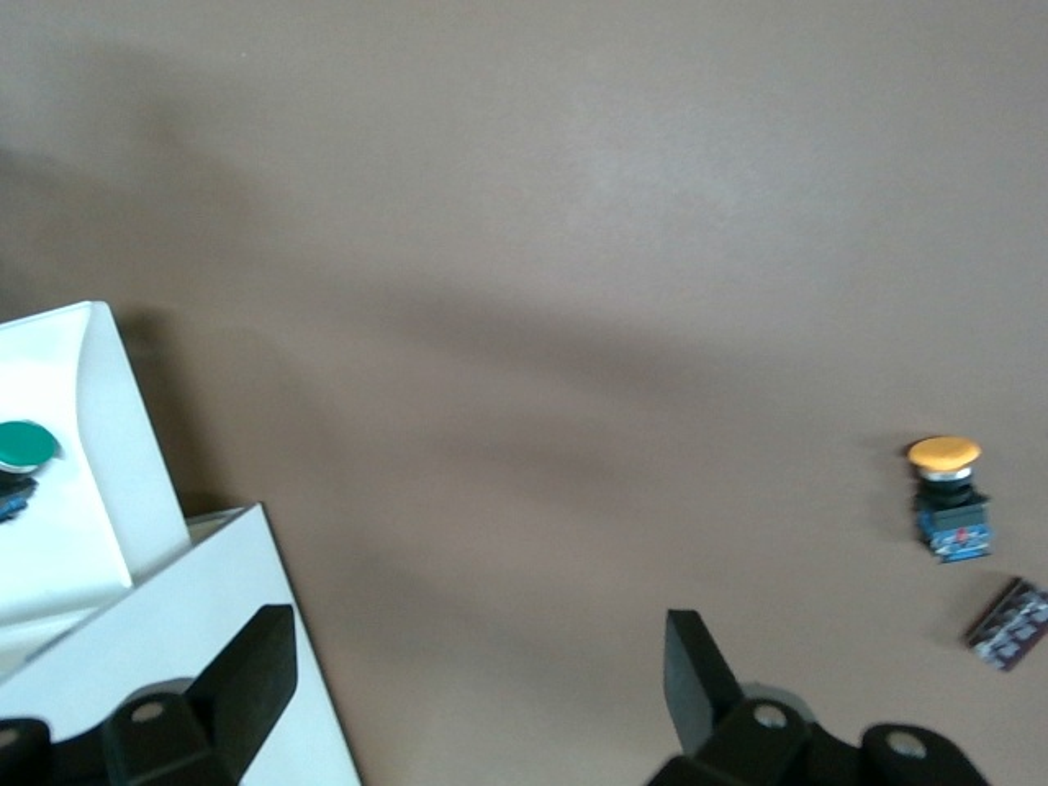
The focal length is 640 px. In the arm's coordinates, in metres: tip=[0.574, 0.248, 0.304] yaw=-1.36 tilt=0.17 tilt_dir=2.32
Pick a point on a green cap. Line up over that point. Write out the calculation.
Green cap: pixel (27, 442)
Spot straight below the gripper: (569, 392)
Gap right in the picture ~ -0.366 m
Gap up in the picture ~ -0.022 m
Picture right, in the arm's axes = (cos(yaw), sin(yaw)) = (cos(-1.36), sin(-1.36)) = (0.209, -0.978)
Picture up, in the arm's axes = (-sin(yaw), cos(yaw)) = (0.978, 0.209)
Move = gap right * picture right + gap up * picture up = -0.366 * (0.209, -0.978) + (-0.022) * (0.978, 0.209) = (-0.098, 0.353) m
New position = tip + move = (0.574, 0.248) + (-0.098, 0.353) = (0.476, 0.601) m
Length of the move = sqrt((-0.098)**2 + 0.353**2) = 0.366 m
Lined up before the move (within 0.02 m)? 0.366 >= 0.02, so no
